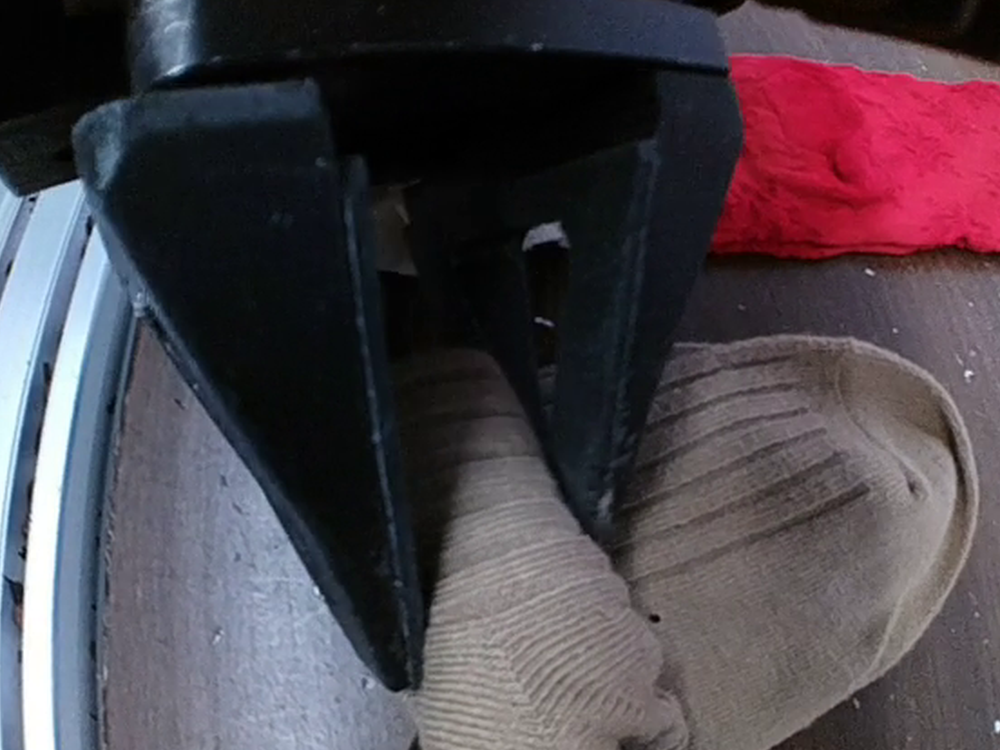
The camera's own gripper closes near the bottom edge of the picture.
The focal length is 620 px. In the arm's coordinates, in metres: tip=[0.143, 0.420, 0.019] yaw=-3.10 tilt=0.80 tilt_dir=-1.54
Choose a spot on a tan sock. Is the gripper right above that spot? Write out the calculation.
Tan sock: pixel (799, 519)
Going straight down, the gripper lands at: (517, 745)
Error right in the image: about 0.058 m
Error up in the image: about 0.039 m
Image right, in the arm's axes = (cos(yaw), sin(yaw)) = (cos(-3.10), sin(-3.10)) = (-0.999, -0.042)
Image up, in the arm's axes = (-sin(yaw), cos(yaw)) = (0.042, -0.999)
Move = error right * image right + error up * image up = 0.058 * (-0.999, -0.042) + 0.039 * (0.042, -0.999) = (-0.056, -0.041) m
Goal = tip + move = (0.143, 0.420) + (-0.056, -0.041) = (0.087, 0.379) m
Length of the move = sqrt((-0.056)^2 + (-0.041)^2) = 0.069 m
Lined up (within 0.02 m)? 0.069 >= 0.02, so no
